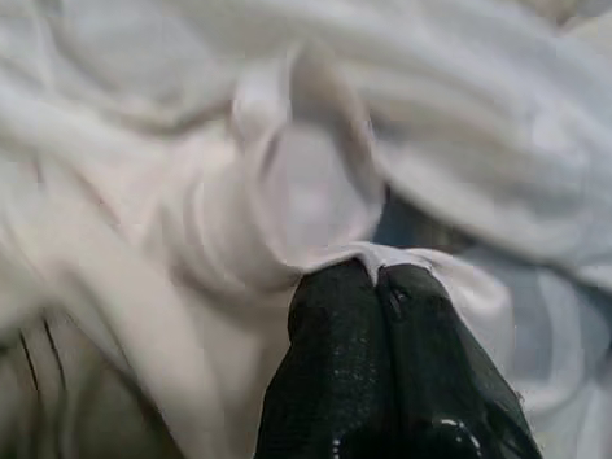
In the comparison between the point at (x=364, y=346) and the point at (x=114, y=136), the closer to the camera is the point at (x=364, y=346).
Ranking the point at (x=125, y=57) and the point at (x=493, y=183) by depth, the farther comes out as the point at (x=125, y=57).
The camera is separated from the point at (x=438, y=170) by 12.0 centimetres.
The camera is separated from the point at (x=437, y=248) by 12.1 centimetres.
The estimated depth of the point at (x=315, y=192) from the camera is 10.5 centimetres.
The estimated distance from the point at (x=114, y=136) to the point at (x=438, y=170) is 8.7 centimetres.
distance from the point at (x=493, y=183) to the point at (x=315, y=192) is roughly 4.3 centimetres
